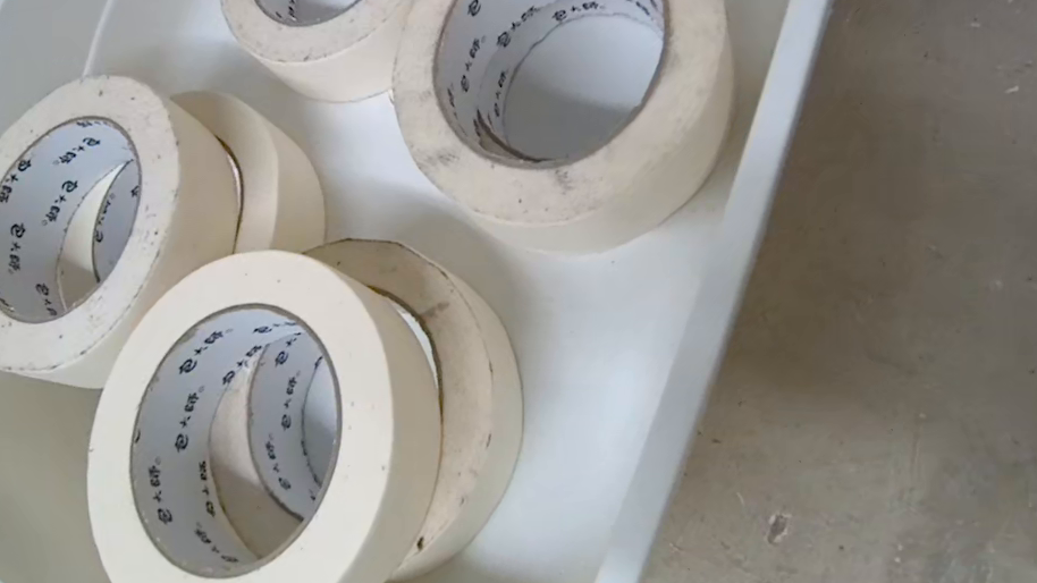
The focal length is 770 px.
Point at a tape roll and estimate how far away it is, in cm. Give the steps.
Pixel: (567, 170)
Edge pixels: (396, 68), (731, 68)
Size in pixels = 731 − 396 = 335 px
Real size ≈ 11.1 cm
Distance = focal length × real size ÷ size in pixels = 770 × 11.1 ÷ 335 = 25.5 cm
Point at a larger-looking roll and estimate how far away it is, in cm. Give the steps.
Pixel: (264, 307)
Edge pixels: (90, 448), (438, 448)
Size in pixels = 438 − 90 = 348 px
Real size ≈ 12.1 cm
Distance = focal length × real size ÷ size in pixels = 770 × 12.1 ÷ 348 = 26.8 cm
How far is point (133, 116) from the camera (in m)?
0.307
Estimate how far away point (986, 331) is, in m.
0.250
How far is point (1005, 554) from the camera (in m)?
0.231
